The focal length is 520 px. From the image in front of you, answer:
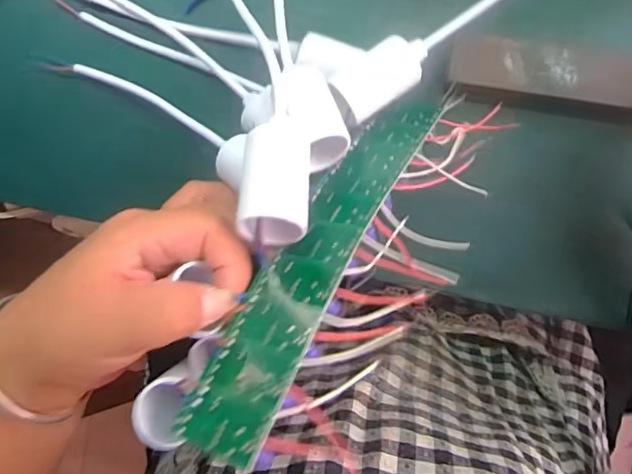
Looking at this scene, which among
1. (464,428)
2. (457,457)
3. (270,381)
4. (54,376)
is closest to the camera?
(270,381)

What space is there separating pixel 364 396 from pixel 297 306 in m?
0.11

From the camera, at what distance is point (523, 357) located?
1.277 feet

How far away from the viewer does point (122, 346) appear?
0.20 meters

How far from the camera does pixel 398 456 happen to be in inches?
10.13

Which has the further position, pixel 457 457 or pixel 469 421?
pixel 469 421

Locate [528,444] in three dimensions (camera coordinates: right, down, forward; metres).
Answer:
(0.121, 0.118, 0.296)

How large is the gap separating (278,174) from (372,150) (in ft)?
0.22

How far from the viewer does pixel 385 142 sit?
0.867 feet

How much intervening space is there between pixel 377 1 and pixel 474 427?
262 mm

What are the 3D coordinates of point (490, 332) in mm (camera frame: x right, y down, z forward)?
(123, 67, 367)

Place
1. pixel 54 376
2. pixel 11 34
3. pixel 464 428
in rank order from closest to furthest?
pixel 54 376 < pixel 464 428 < pixel 11 34

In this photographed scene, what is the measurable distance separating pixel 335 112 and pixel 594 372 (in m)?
0.32

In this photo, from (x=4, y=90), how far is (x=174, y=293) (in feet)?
0.77

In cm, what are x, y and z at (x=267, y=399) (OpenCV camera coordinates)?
(-1.7, 5.8, 18.4)

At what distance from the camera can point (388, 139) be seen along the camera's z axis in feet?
0.87

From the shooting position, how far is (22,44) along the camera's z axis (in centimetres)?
33.2

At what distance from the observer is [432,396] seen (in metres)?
0.32

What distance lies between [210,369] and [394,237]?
9.6 cm

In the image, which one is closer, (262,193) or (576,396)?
(262,193)

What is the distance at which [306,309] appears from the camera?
0.20 meters

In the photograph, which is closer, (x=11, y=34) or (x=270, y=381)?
(x=270, y=381)

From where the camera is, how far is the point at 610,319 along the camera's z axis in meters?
0.31
